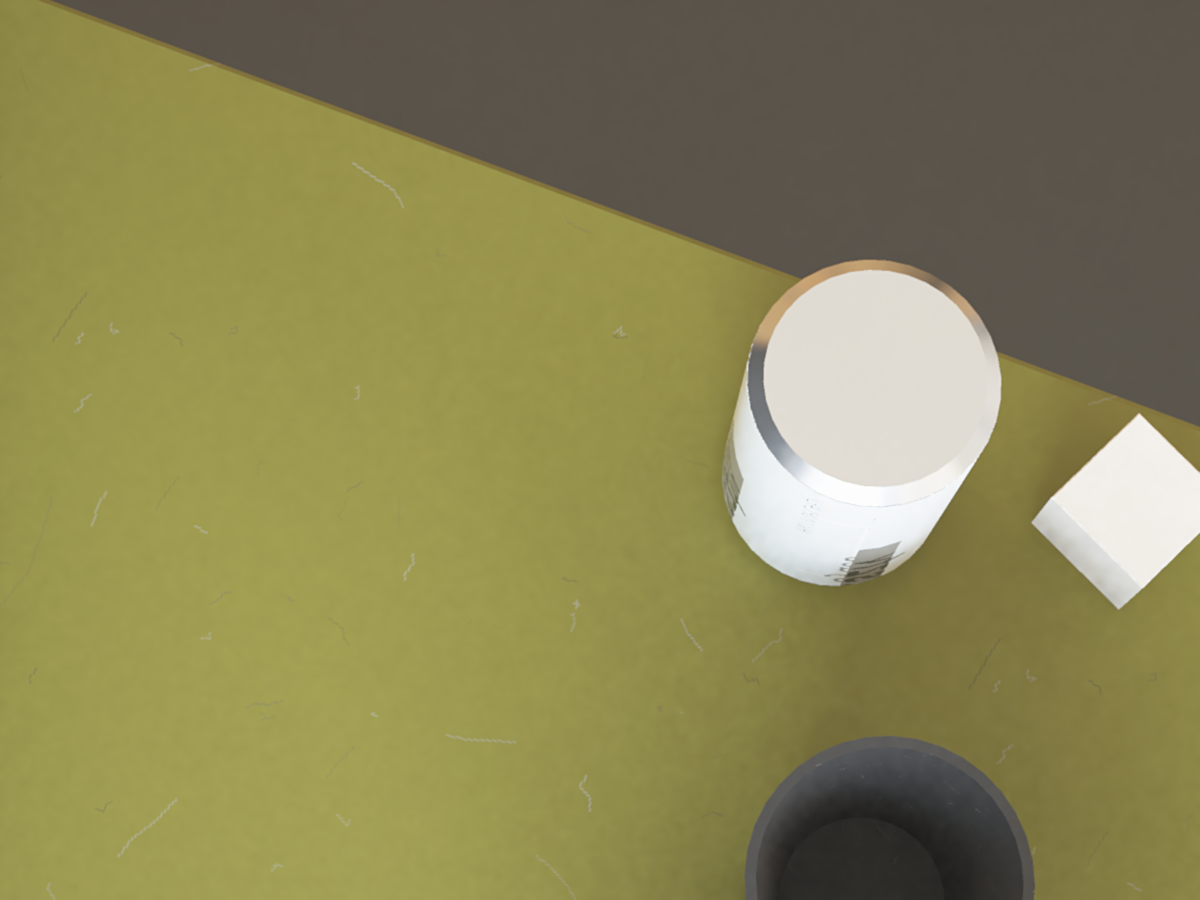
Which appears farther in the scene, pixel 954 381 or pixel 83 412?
pixel 83 412

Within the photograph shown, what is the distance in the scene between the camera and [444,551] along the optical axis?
2.829 feet

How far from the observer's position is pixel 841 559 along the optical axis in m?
0.817

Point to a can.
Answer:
[857, 420]

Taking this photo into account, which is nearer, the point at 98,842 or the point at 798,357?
the point at 798,357

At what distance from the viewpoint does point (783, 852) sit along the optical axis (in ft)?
2.695

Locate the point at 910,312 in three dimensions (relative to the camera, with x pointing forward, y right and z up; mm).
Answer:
(754, 81, 36)

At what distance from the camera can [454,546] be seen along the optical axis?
86.3 centimetres

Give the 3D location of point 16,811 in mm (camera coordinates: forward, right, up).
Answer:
(843, -169, -105)

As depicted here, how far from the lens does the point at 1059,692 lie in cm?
85.6

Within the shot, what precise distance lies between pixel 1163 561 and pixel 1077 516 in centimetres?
2.7

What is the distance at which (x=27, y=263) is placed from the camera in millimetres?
880

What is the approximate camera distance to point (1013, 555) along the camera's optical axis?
2.837 ft

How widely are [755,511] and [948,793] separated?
0.312 ft

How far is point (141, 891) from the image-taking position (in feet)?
2.750

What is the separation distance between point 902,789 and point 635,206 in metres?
0.862

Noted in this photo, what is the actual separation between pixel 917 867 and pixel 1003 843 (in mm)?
63
